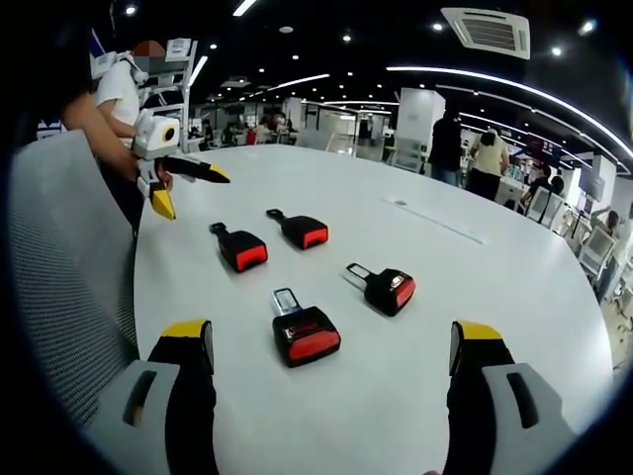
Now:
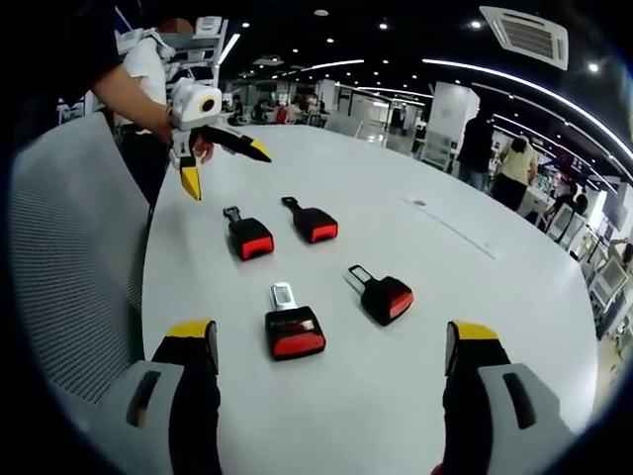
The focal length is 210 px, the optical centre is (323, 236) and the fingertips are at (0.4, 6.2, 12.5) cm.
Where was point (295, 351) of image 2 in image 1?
[311, 353]
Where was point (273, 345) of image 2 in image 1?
[287, 350]
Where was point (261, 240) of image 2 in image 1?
[254, 250]
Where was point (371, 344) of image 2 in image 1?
[384, 335]
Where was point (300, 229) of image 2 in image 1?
[289, 237]
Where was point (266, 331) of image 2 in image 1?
[276, 336]
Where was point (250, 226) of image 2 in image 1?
[241, 238]
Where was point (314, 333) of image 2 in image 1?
[327, 331]
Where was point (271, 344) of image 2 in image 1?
[284, 349]
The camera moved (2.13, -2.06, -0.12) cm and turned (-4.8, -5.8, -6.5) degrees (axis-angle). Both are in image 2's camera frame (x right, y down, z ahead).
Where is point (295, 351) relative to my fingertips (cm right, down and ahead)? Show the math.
Match in image 1: (311, 353)
Lens distortion: noticeable, but triangulation still works here
Corrected for the turn = (311, 353) rotated by (4.8, 5.8, 6.5) degrees = (321, 330)
Parallax in x = 321 − 295 = 26 px
Pixels from centre = 321 − 323 = -2 px
Depth = (focal length × move right − pixels from centre × move ahead) / parallax = (210 × 2.13 − (-2) × (-0.12)) / 26 = (447.3 − 0.24) / 26 = 447.06 / 26 = 17.2 cm
Right of the camera ≈ -2.5 cm
Down from the camera ≈ 10.7 cm
From the fingertips = (right, down, depth) − fingertips = (-2.5, 10.7, 17.2) − (0.4, 6.2, 12.5) = (-2.9, 4.5, 4.7) cm
Between the fingers? no
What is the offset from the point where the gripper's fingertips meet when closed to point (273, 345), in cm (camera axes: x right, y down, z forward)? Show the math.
Match in image 1: (287, 350)
Lens distortion: noticeable, but triangulation still works here
Corrected for the turn = (287, 350) rotated by (4.8, 5.8, 6.5) degrees = (299, 323)
Parallax in x = 299 − 273 = 26 px
Pixels from centre = 299 − 323 = -24 px
Depth = (focal length × move right − pixels from centre × move ahead) / parallax = (210 × 2.13 − (-24) × (-0.12)) / 26 = (447.3 − 2.88) / 26 = 444.42 / 26 = 17.1 cm
Right of the camera ≈ -4.6 cm
Down from the camera ≈ 10.1 cm
From the fingertips = (right, down, depth) − fingertips = (-4.6, 10.1, 17.1) − (0.4, 6.2, 12.5) = (-5.0, 3.9, 4.6) cm
Between the fingers? no
